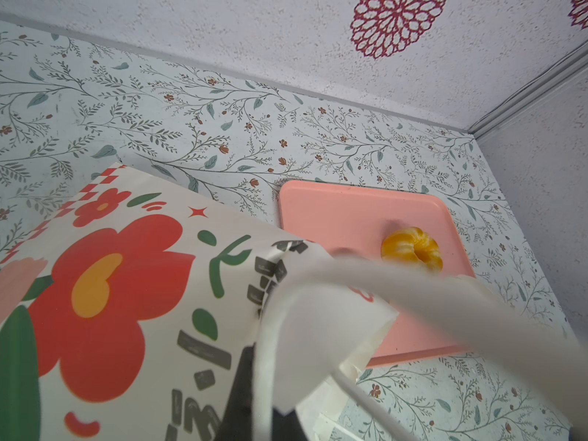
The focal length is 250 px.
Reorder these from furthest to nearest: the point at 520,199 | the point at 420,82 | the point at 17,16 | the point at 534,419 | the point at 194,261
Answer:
the point at 520,199, the point at 420,82, the point at 534,419, the point at 17,16, the point at 194,261

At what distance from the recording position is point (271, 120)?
475mm

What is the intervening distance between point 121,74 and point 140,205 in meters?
0.32

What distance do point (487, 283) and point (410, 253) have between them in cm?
24.1

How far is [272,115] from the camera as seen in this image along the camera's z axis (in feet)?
1.58

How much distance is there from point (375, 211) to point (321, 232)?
134 mm

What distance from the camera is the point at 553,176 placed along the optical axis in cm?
69.1

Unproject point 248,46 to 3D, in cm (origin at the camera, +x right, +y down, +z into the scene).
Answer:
(-9.4, -32.7, 48.4)

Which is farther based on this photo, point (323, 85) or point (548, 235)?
point (548, 235)

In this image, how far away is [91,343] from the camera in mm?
119

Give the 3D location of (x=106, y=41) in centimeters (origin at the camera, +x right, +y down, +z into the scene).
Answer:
(-33.7, -30.3, 39.9)

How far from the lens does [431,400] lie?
38.9cm

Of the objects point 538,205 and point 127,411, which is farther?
point 538,205

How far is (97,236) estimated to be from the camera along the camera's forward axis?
0.554ft

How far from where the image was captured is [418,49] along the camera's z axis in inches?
22.26

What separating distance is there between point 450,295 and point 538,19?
736 mm

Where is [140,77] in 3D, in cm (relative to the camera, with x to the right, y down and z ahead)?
(-26.2, -22.9, 38.8)

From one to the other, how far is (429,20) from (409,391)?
61.2 cm

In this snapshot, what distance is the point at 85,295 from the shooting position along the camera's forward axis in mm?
135

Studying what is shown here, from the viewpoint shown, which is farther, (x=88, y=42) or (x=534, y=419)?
(x=534, y=419)

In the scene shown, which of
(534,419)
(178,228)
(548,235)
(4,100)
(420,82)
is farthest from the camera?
(548,235)

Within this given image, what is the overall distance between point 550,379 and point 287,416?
83 millimetres

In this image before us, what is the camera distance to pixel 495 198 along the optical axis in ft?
2.25
